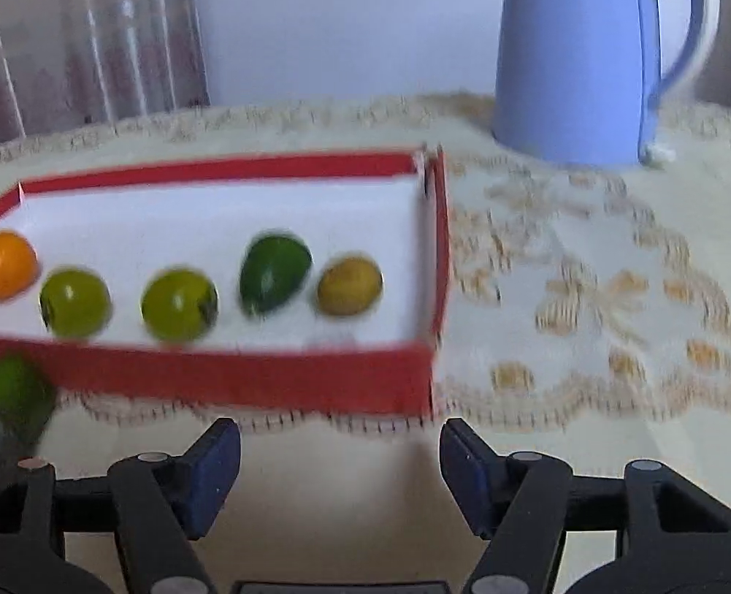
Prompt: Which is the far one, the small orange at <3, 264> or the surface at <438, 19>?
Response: The surface at <438, 19>.

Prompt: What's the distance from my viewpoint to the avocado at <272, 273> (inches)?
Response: 9.6 in.

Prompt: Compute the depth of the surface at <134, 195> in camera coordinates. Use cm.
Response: 35.3 cm.

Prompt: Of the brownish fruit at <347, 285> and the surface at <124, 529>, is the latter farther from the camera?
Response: No.

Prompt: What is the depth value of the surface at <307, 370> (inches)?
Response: 7.2 in.

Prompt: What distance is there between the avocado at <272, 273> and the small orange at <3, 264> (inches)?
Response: 6.4 in.

